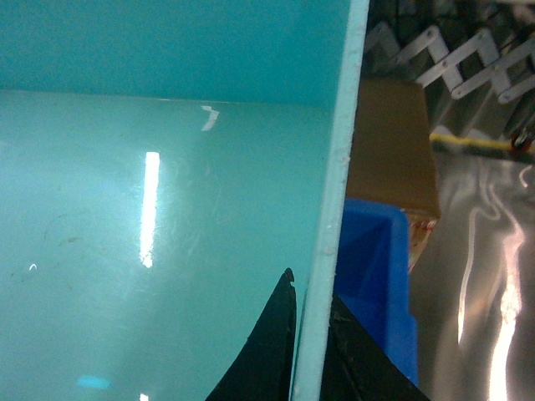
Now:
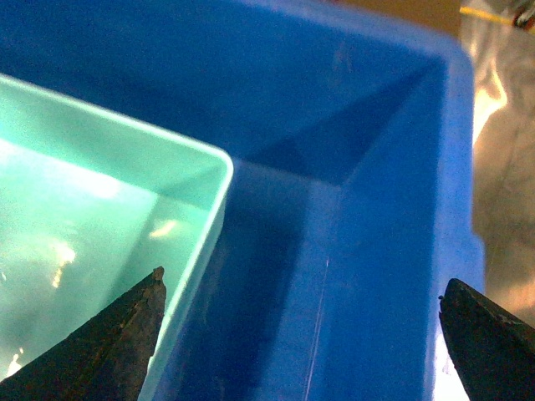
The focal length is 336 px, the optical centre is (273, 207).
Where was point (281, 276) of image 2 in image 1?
hidden
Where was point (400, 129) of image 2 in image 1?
[376, 257]
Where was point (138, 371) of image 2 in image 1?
on the gripper
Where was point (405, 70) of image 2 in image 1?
[372, 226]
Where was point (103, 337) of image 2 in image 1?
on the gripper
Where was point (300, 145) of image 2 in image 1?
hidden
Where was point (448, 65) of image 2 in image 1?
[392, 222]
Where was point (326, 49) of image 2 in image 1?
hidden
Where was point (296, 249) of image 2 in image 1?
hidden
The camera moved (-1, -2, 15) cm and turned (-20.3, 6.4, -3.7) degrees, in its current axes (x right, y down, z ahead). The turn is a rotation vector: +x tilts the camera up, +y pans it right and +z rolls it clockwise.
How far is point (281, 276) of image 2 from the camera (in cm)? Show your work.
Same point in image 1: hidden, so can't triangulate
Depth ≈ 29.7 cm
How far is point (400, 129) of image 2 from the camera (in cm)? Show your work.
Same point in image 1: (376, 257)
Lens distortion: small
Without the rotation = (376, 257) rotated by (20.3, -6.4, 3.7) degrees = (337, 142)
Disparity in x = 337 − 400 = -63 px
Pixels from centre = 337 − 273 = 64 px
Depth = (focal length × move right − pixels from centre × move ahead) / disparity = (336 × (-1) − 64 × 15) / (-63) = (-336 − 960) / (-63) = -1296 / (-63) = 20.6 cm
